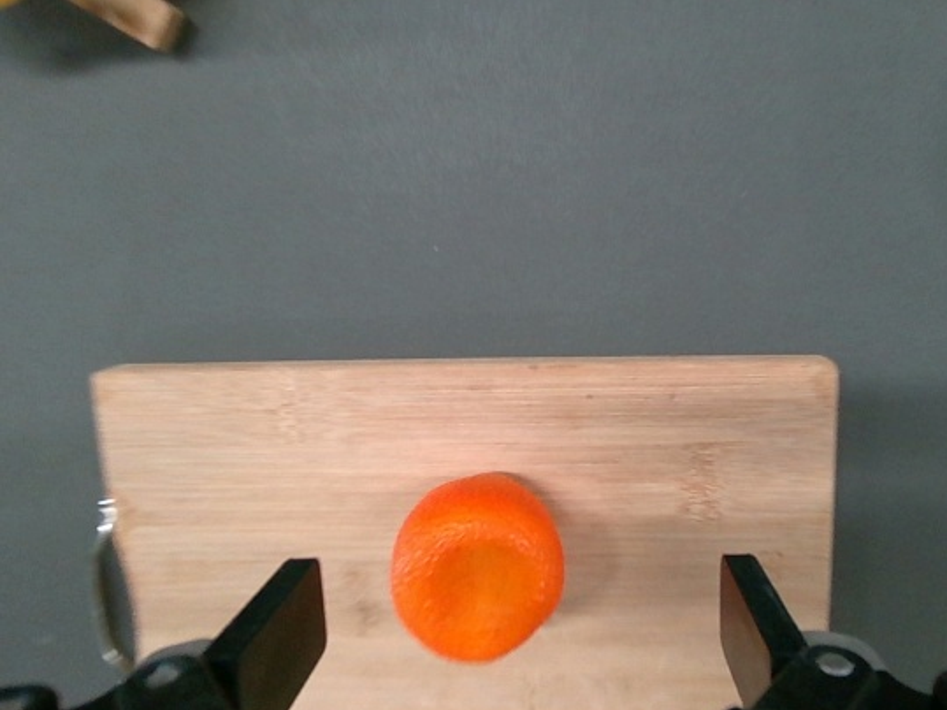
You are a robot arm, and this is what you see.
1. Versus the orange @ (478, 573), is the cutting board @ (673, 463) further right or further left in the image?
right
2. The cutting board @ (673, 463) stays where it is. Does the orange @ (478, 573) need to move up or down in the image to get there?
up
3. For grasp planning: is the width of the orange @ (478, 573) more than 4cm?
yes
